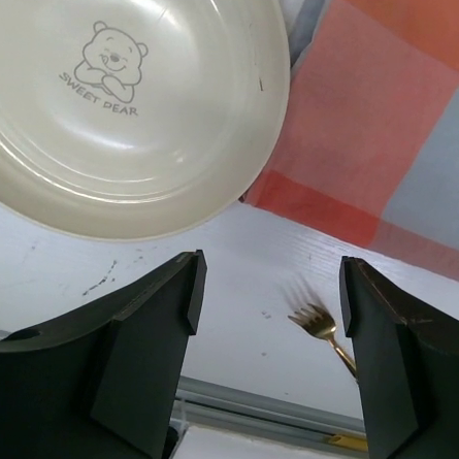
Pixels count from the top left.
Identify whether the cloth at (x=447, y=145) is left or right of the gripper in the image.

Pretty sure it's right.

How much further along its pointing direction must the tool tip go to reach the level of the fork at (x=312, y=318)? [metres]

Something like 0.060 metres.

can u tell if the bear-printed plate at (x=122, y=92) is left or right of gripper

Left, as far as I can tell.

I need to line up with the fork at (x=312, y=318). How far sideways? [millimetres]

Probably 26 millimetres right.

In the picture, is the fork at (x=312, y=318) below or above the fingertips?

In the picture, the fork at (x=312, y=318) is below the fingertips.

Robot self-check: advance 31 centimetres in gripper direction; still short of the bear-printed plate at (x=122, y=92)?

no

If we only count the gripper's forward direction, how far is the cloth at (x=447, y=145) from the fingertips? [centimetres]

12.2 centimetres from the fingertips.

